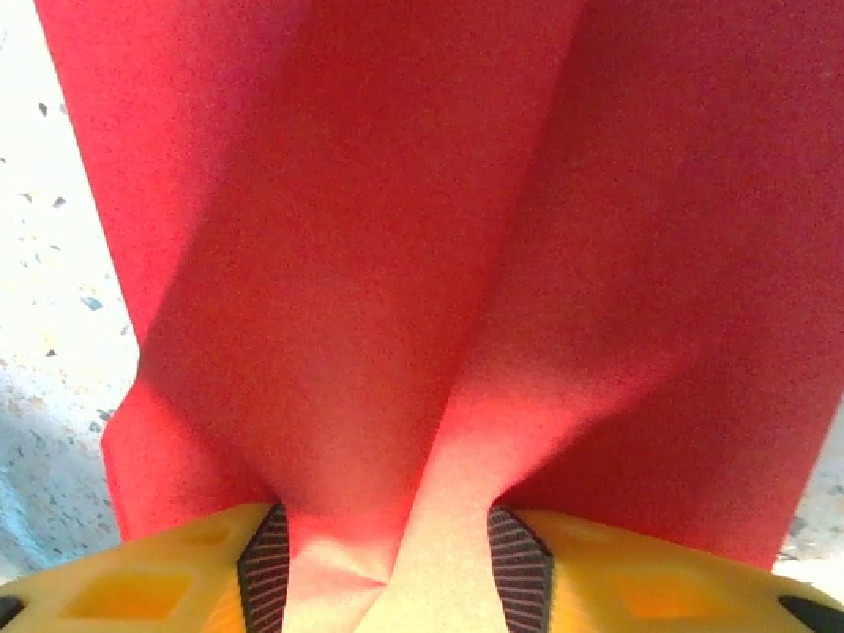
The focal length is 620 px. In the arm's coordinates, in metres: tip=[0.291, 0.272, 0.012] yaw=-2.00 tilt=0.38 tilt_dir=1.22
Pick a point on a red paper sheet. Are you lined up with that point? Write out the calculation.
Red paper sheet: at (663, 321)
Going straight down, the gripper lands at: (403, 519)
Offset right in the picture ≈ 0.030 m
Offset up in the picture ≈ 0.041 m
Picture right, in the arm's axes = (cos(yaw), sin(yaw)) = (cos(-2.00), sin(-2.00)) = (-0.416, -0.909)
Picture up, in the arm's axes = (-sin(yaw), cos(yaw)) = (0.909, -0.416)
Move = offset right * picture right + offset up * picture up = 0.030 * (-0.416, -0.909) + 0.041 * (0.909, -0.416) = (0.025, -0.044) m
Goal = tip + move = (0.291, 0.272) + (0.025, -0.044) = (0.316, 0.228) m
Distance to move = sqrt(0.025^2 + (-0.044)^2) = 0.051 m
Lined up (within 0.02 m)? 0.051 >= 0.02, so no
